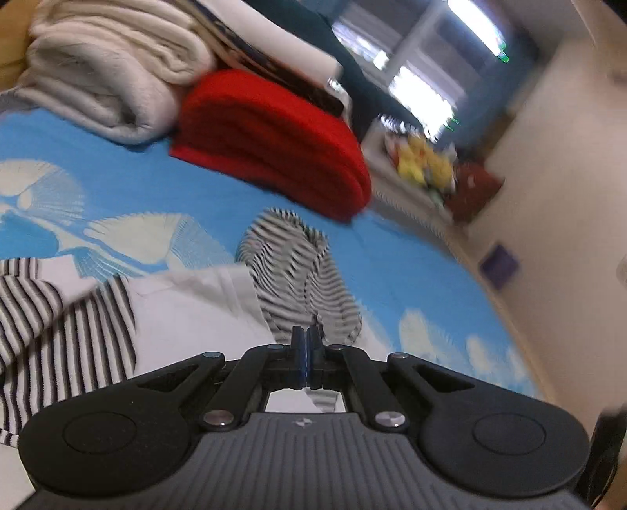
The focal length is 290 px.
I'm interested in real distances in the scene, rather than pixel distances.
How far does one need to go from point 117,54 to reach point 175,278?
1.846 ft

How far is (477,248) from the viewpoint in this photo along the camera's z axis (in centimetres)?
155.1

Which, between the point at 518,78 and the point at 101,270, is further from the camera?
the point at 518,78

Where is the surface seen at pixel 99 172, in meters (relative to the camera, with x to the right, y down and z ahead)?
(-0.402, -0.174, 0.446)

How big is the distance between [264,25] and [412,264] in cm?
86.6

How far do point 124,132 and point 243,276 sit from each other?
485 mm

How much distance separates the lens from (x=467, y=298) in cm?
103.4

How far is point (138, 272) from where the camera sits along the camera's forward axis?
354 mm

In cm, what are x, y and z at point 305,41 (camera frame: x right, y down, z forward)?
(-0.3, -63.8, 67.6)

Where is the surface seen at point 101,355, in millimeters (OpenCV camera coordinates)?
(-217, 99, 242)

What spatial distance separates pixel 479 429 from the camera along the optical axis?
49 millimetres

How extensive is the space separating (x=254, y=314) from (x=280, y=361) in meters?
0.309

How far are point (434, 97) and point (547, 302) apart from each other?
1.714m

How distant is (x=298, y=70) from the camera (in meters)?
0.651

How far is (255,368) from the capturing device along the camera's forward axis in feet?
0.286

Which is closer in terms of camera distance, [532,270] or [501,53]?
[532,270]

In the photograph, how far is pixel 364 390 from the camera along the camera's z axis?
0.237ft

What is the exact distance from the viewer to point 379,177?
4.440 feet

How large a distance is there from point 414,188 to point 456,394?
58.84 inches

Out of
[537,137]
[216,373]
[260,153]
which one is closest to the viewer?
[216,373]

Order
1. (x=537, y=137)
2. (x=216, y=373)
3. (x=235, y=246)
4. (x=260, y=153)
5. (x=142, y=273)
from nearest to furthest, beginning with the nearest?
(x=216, y=373) < (x=142, y=273) < (x=235, y=246) < (x=260, y=153) < (x=537, y=137)

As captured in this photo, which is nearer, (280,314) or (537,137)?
(280,314)

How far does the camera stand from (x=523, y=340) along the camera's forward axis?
0.972m
